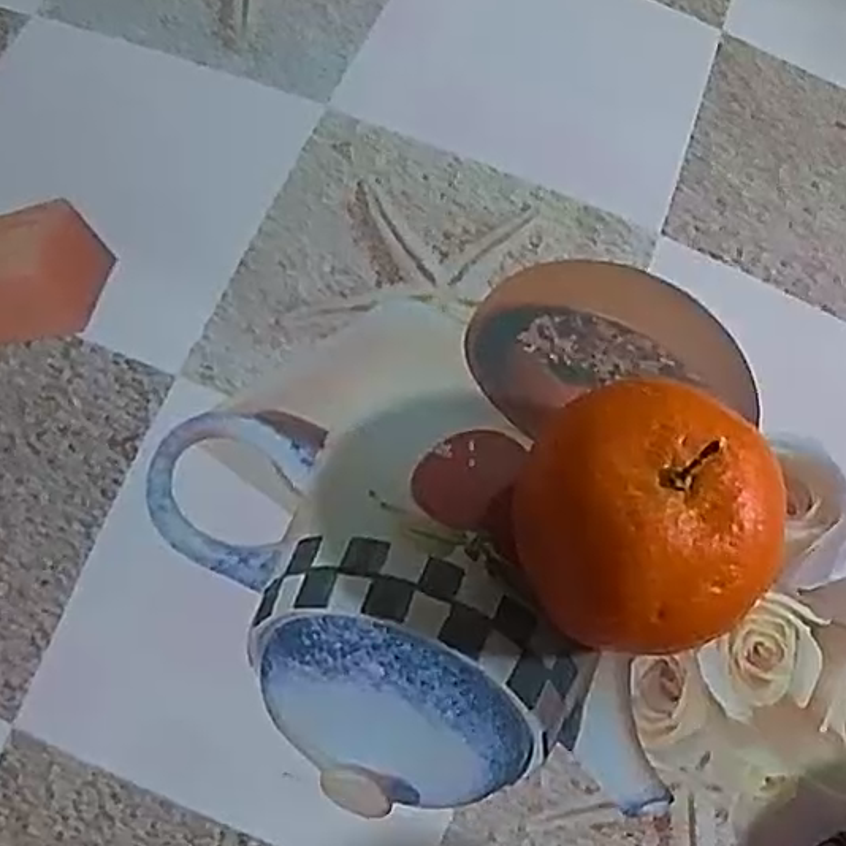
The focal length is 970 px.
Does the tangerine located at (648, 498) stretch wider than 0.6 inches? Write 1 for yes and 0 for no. 1
